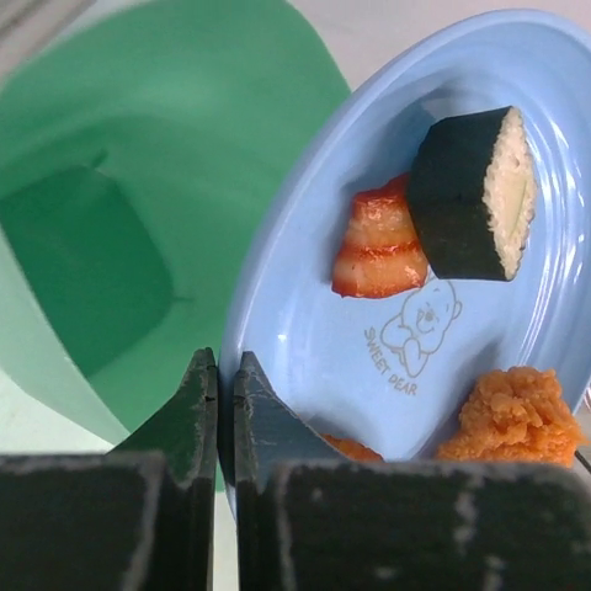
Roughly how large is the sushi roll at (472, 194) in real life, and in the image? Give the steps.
True span ≈ 4.9 cm
Opposite edges: (472, 113), (472, 278)
Apparent span = 278 - 113 = 165 px
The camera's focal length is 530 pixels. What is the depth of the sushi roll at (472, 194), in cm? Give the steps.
Depth = focal length × true span / apparent span = 530 × 4.9 / 165 = 15.7 cm
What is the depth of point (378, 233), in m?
0.158
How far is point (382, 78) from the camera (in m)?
0.123
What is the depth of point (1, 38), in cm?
46.5
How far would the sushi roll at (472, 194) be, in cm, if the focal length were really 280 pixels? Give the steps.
Depth = focal length × true span / apparent span = 280 × 4.9 / 165 = 8.3 cm
